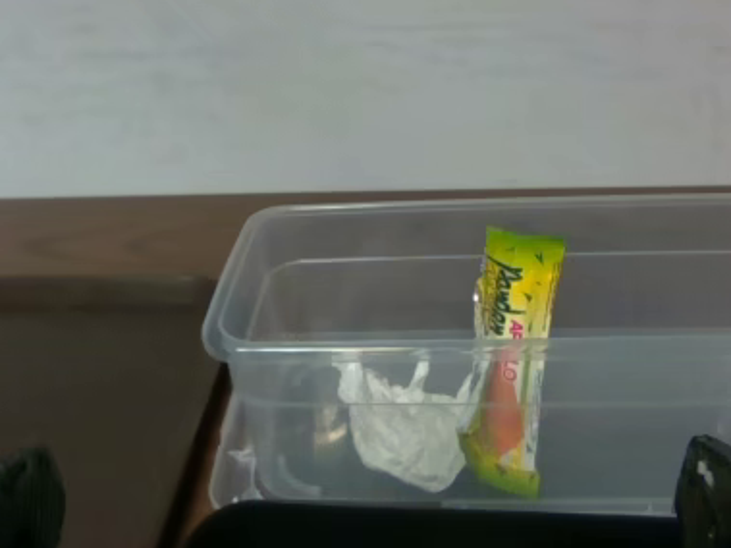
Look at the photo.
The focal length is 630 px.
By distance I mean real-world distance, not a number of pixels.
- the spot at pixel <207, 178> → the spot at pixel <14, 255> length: 18.8 centimeters
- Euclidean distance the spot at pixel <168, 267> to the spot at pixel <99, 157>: 18.8 centimeters
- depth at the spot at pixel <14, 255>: 53.1 centimeters
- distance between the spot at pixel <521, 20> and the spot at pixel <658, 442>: 39.7 centimeters
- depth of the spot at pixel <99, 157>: 61.4 centimeters
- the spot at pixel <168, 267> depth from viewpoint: 50.5 centimeters
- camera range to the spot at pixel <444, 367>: 24.5 centimeters
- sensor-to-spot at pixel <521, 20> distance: 53.5 centimeters
